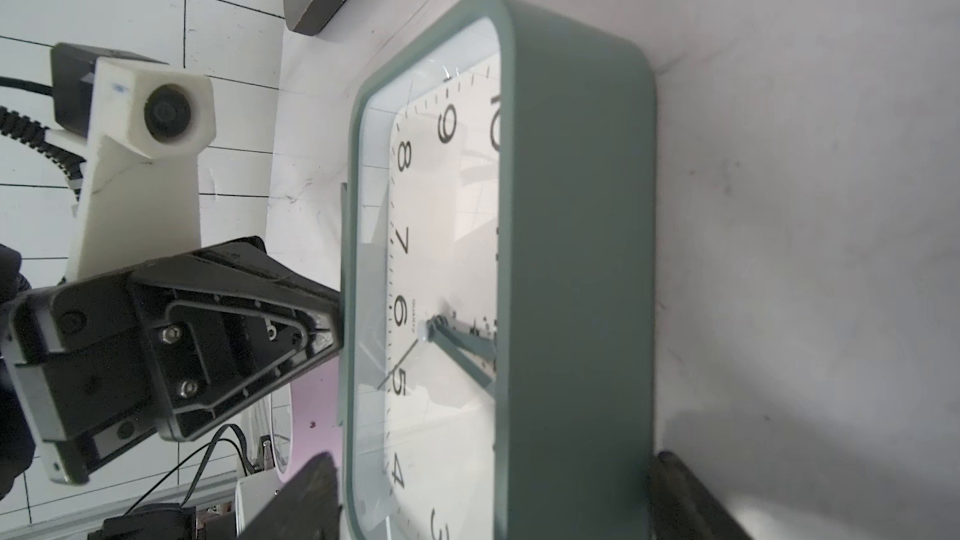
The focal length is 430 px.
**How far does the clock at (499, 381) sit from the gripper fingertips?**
32 mm.

